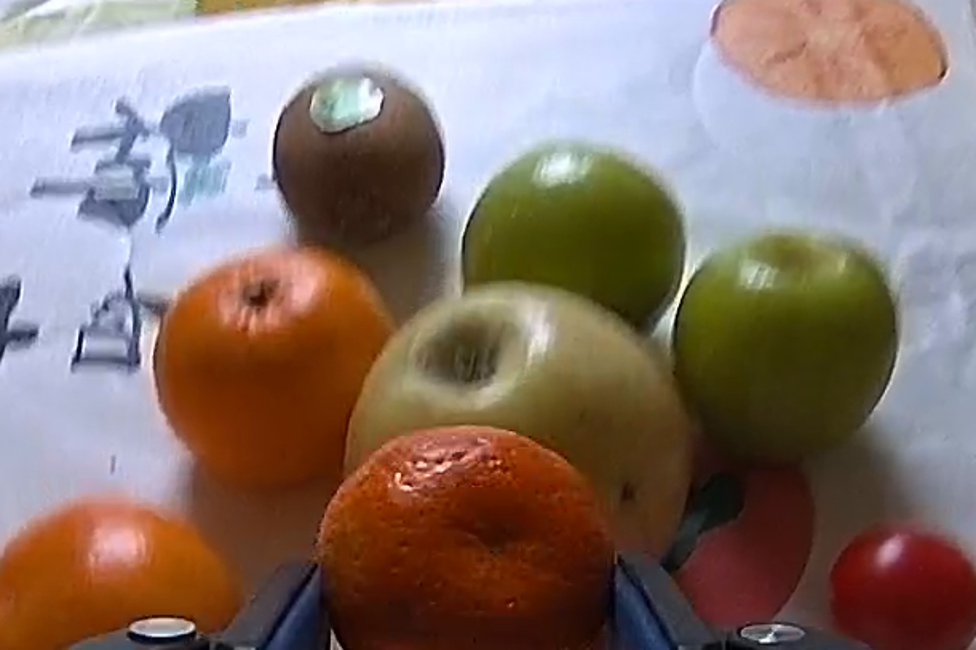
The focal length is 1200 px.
To separate the tomato at (906, 596) from the small mandarin at (467, 569) by inserting the gripper between them, on which side of the tomato at (906, 596) does it enter in the image, right or left?
A: right
B: left
Answer: B
If the kiwi and the tomato at (906, 596) traded places, would the tomato at (906, 596) end up to the left or right of the kiwi?
A: right
B: left
Answer: B
If a depth cutoff kept only the closer of the small mandarin at (467, 569) and the kiwi, would the small mandarin at (467, 569) be cut out?
A: yes
B: no
Answer: B
A laser rangefinder at the camera fires one pulse that strikes both the small mandarin at (467, 569) and the kiwi. Does the reflection off the small mandarin at (467, 569) come back later?
A: no
B: yes
Answer: A
Discarding the one that sits higher in the picture, which of the kiwi or the tomato at (906, 596) is kept?
A: the tomato
B: the kiwi
Answer: A
